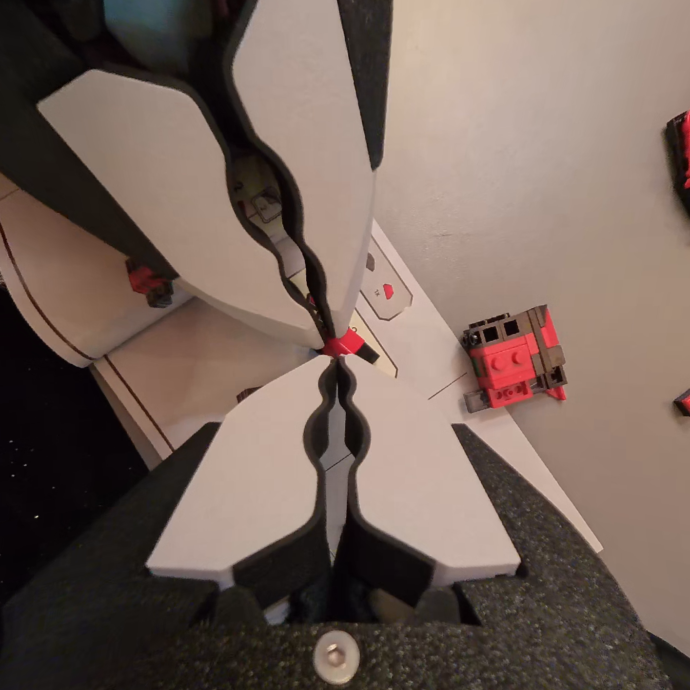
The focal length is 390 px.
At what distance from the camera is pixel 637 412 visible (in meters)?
0.16

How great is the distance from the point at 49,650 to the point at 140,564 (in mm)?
14

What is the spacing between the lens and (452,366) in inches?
6.36

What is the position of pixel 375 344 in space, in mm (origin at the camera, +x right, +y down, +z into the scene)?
(12, 1, 162)

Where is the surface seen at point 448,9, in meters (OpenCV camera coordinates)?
(0.042, -0.136, 0.178)

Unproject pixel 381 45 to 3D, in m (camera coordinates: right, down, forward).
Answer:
(0.008, -0.065, 0.095)

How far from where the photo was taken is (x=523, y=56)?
177mm

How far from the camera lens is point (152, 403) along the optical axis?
15.6 cm

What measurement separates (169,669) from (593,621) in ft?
0.19

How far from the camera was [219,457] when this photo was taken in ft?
0.27

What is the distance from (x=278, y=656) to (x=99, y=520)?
1.69 inches

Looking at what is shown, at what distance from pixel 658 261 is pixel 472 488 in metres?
0.15

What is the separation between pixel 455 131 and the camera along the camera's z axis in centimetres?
17.3

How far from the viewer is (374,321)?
0.534ft

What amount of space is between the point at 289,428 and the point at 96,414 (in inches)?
6.52

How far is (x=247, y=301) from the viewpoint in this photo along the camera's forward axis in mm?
113

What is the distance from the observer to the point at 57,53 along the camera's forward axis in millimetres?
75
